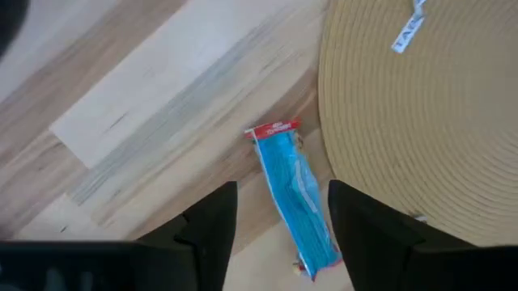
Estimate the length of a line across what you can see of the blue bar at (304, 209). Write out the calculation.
Physical size ≈ 11.7 cm
Opposite edges: (270, 123), (327, 266)
Apparent size = √((327 − 270)² + (266 − 123)²) = 154 px
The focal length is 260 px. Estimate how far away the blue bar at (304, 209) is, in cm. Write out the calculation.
Distance from the camera = focal length × physical size ÷ apparent size = 260 × 11.7 ÷ 154 = 19.8 cm
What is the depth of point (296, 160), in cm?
19.4
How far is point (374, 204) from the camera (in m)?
0.082
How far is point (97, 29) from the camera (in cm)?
18.7
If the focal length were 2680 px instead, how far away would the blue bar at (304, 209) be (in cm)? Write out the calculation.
Distance from the camera = focal length × physical size ÷ apparent size = 2680 × 11.7 ÷ 154 = 203.6 cm
